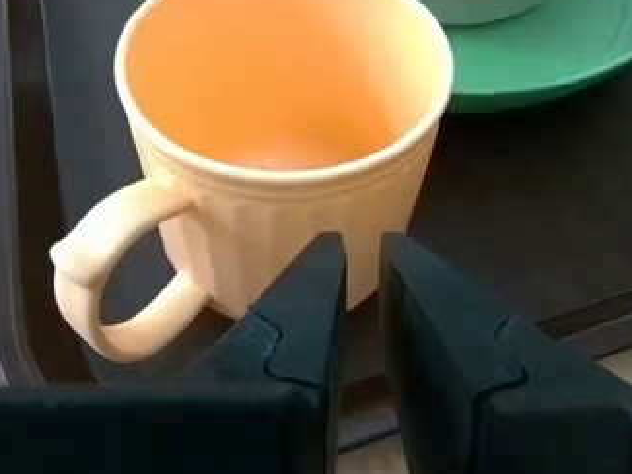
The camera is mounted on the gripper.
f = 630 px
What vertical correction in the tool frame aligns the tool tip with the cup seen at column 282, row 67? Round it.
up: 1 centimeter
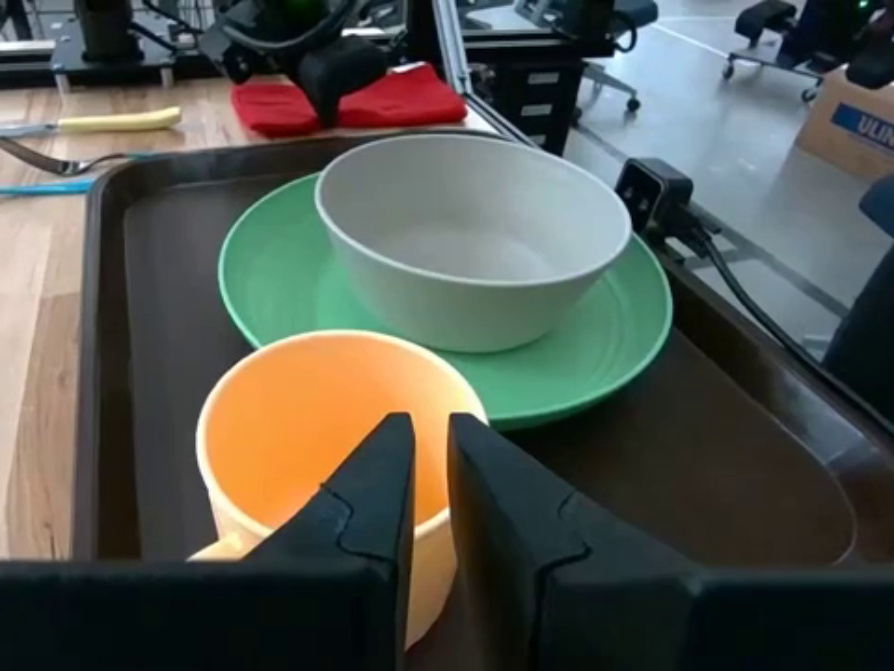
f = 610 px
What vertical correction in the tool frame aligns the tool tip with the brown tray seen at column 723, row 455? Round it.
down: 10 centimeters
